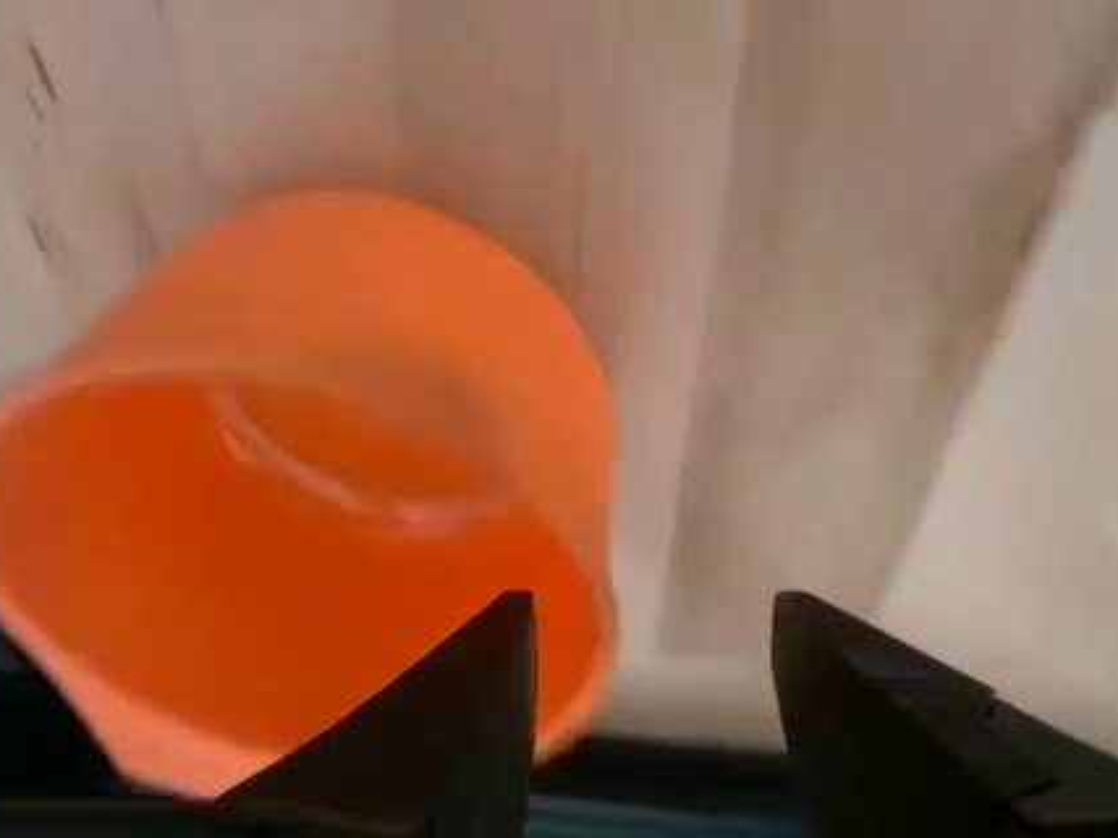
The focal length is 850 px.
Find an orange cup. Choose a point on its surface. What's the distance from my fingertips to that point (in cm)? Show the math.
Where the fingertips would meet: pixel (666, 626), depth ≈ 10.9 cm
Orange cup: pixel (289, 459), depth ≈ 15.5 cm
Ahead = object depth - fingertip depth = 15.5 - 10.9 = 4.6 cm
Right of the fingertips ≈ -6.4 cm
Down from the fingertips ≈ -2.2 cm
Straight-line distance = √(ahead² + right² + down²) = √(4.6² + (-6.4)² + (-2.2)²) = 8.2 cm
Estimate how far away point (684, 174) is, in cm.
11.7
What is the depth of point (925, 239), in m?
0.12
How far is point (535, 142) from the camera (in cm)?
11.6
